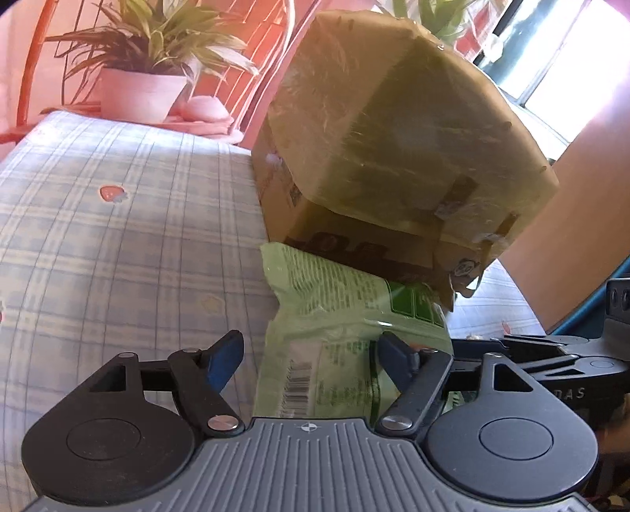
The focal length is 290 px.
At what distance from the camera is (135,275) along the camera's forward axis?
185mm

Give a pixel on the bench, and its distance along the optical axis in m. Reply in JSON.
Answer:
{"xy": [99, 236], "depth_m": 0.186}

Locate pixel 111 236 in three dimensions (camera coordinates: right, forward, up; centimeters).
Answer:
(-15.5, 19.2, 2.4)

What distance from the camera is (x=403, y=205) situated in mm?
215

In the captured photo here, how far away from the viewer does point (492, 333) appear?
1.217 feet

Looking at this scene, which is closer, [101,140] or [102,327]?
[102,327]

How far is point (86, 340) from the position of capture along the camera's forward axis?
13.8cm

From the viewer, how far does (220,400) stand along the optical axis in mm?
69

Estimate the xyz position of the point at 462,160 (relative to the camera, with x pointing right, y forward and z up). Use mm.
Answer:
(115, 189, 80)

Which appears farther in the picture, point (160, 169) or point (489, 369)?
point (160, 169)

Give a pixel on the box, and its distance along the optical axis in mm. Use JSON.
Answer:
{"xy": [394, 158], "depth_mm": 180}

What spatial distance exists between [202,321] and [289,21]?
44.5cm

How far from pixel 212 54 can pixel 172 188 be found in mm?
249

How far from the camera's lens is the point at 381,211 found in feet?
0.71

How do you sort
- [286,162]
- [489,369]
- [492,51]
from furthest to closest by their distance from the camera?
[492,51], [286,162], [489,369]

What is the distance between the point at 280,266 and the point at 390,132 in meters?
0.11

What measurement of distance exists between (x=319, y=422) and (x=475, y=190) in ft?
0.76

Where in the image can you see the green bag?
[335, 327]

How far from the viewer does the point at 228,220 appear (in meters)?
0.27

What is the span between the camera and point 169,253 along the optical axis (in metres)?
0.21
